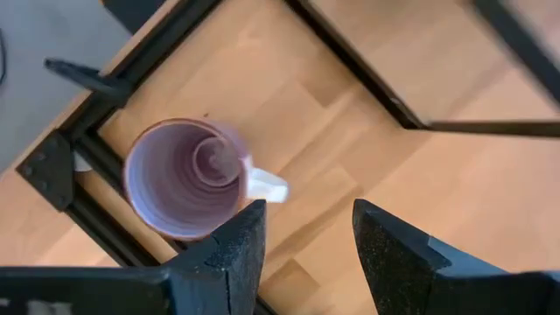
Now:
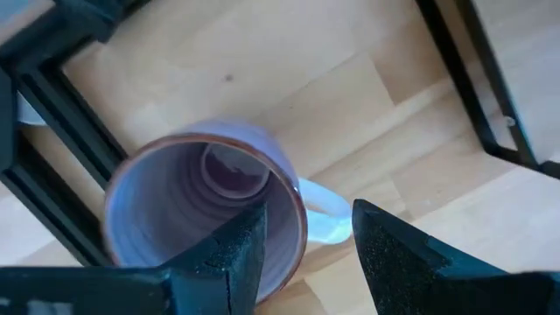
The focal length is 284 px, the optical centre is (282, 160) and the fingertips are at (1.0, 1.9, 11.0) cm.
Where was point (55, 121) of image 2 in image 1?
[97, 165]
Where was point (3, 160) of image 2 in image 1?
[67, 197]
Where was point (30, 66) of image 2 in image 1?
[80, 133]
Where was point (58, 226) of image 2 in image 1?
[108, 244]
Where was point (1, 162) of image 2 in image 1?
[66, 199]
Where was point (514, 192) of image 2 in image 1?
[437, 155]
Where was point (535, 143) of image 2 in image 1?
[417, 111]
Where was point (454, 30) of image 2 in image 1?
[348, 51]
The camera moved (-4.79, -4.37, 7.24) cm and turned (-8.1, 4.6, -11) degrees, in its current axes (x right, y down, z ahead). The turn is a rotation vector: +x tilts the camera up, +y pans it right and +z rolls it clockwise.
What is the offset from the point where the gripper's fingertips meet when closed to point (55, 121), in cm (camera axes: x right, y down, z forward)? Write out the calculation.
Match in image 1: (97, 165)
Lens distortion: small
Corrected for the turn = (97, 165) rotated by (8.1, -4.6, 11) degrees = (66, 83)
Parallax in y = 83 - 121 = -38 px
Pixels from centre = 83 - 160 = -77 px
Depth = (focal length * move down - pixels from centre * move ahead) / parallax = (284 * (-4.37) - (-77) * 7.24) / (-38) = (-1241.08 - (-557.48)) / (-38) = -683.6 / (-38) = 18.0 cm
Right of the camera ≈ -14.6 cm
Down from the camera ≈ -2.5 cm
Offset = (right, down, depth) - fingertips = (-14.6, -2.5, 18.0) - (1.0, 1.9, 11.0) = (-15.6, -4.4, 7.0) cm
Between the fingers? no
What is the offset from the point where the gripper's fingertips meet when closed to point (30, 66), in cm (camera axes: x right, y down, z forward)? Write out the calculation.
Match in image 1: (80, 133)
Lens distortion: small
Corrected for the turn = (80, 133) rotated by (8.1, -4.6, 11) degrees = (50, 44)
Parallax in y = 44 - 66 = -22 px
Pixels from centre = 44 - 160 = -116 px
Depth = (focal length * move down - pixels from centre * move ahead) / parallax = (284 * (-4.37) - (-116) * 7.24) / (-22) = (-1241.08 - (-839.84)) / (-22) = -401.24 / (-22) = 18.2 cm
Right of the camera ≈ -16.4 cm
Down from the camera ≈ -6.1 cm
Offset = (right, down, depth) - fingertips = (-16.4, -6.1, 18.2) - (1.0, 1.9, 11.0) = (-17.4, -8.0, 7.2) cm
Between the fingers? no
